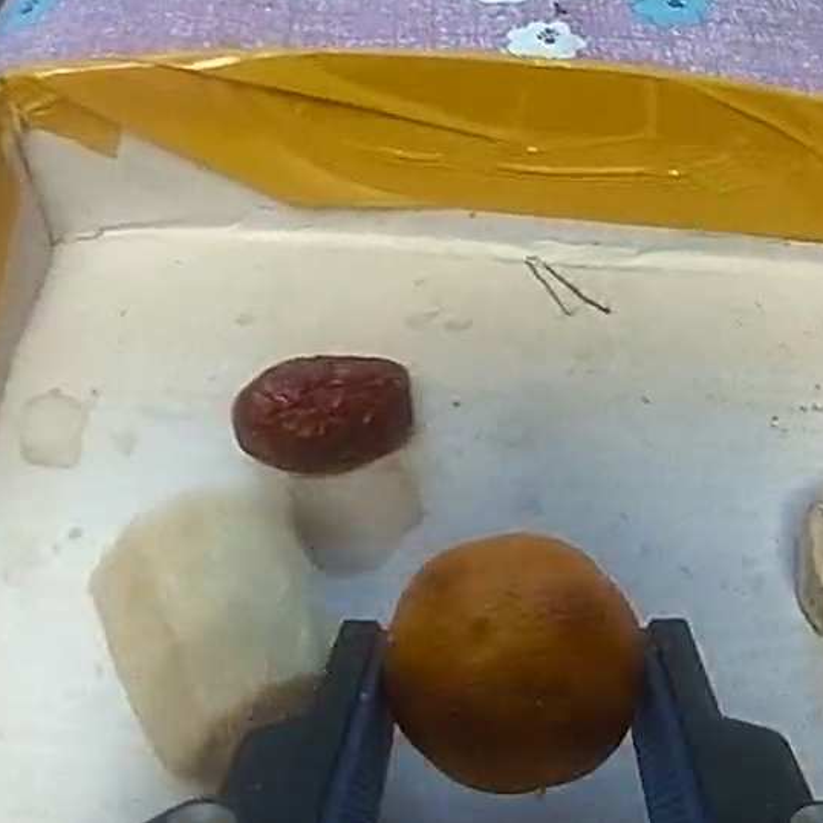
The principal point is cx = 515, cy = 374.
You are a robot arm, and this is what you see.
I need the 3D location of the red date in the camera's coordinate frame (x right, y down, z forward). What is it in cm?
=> (-3.0, 0.1, 14.7)
